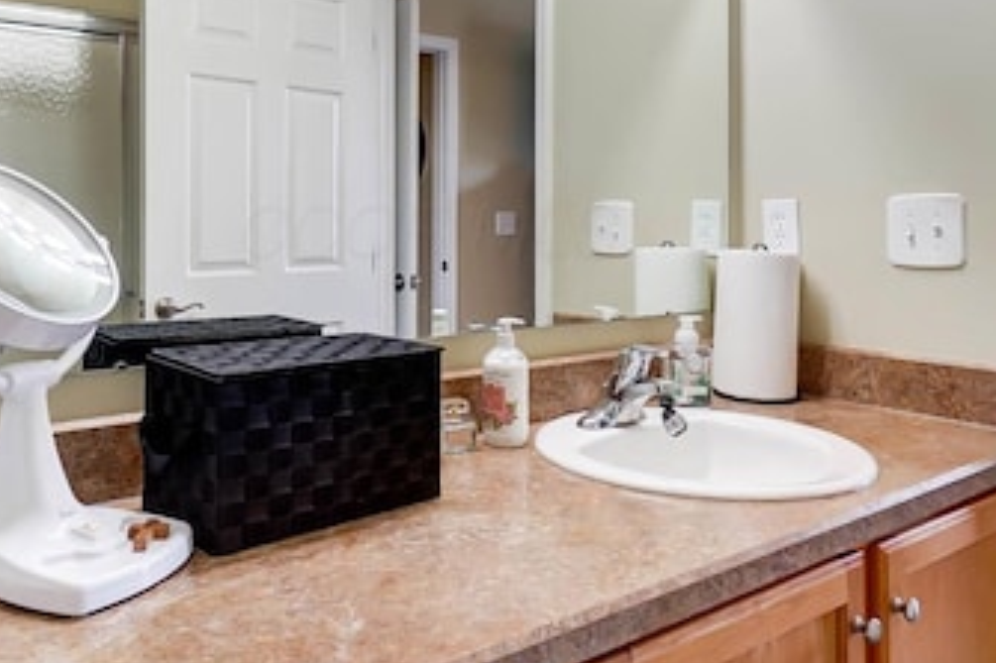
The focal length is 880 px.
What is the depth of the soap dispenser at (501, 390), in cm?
122.4
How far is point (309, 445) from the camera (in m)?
0.875
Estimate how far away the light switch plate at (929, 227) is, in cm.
140.7
